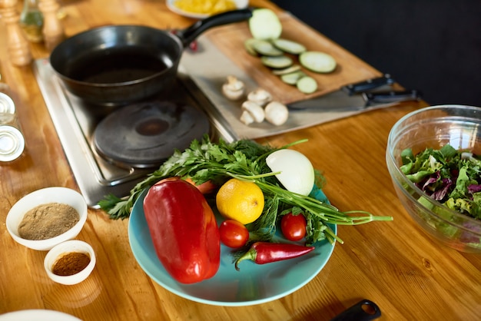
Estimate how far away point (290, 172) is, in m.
0.81
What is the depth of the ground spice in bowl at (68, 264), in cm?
74.9
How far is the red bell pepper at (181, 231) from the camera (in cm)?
70.2
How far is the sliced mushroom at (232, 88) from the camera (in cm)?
124.0
